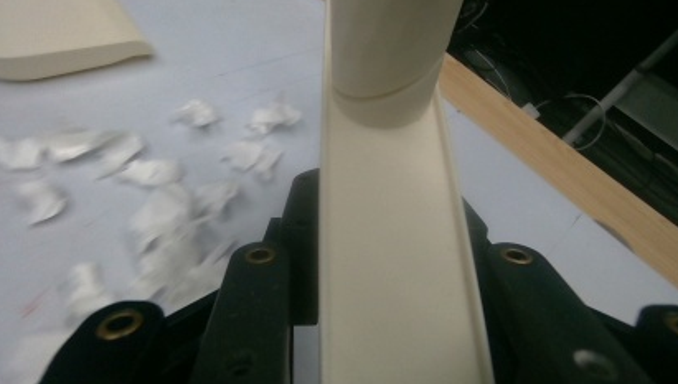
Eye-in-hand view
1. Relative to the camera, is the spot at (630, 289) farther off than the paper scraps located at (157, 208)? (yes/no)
Yes
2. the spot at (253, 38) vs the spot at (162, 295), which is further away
The spot at (253, 38)
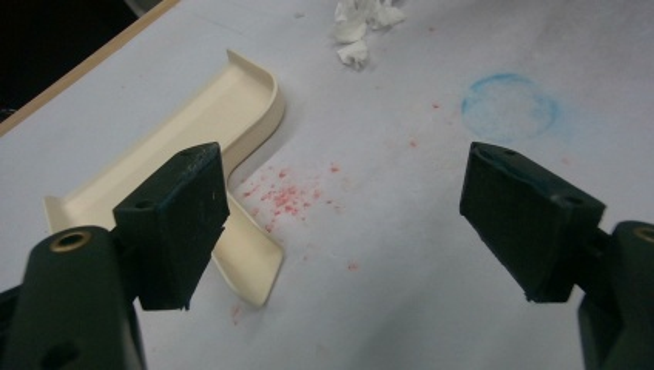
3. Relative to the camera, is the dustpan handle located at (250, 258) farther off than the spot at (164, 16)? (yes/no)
No
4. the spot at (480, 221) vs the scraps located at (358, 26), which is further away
The scraps located at (358, 26)
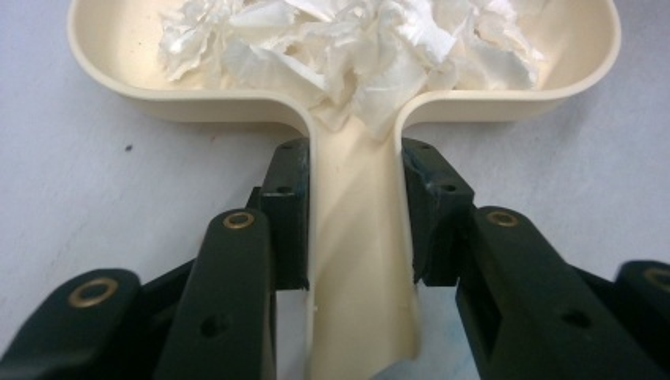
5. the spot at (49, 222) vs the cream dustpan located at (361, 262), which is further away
The spot at (49, 222)
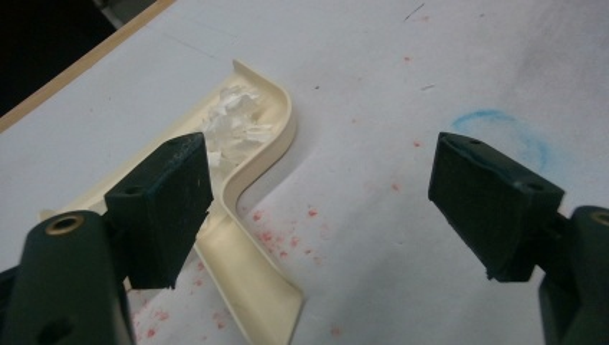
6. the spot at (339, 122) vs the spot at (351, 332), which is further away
The spot at (339, 122)
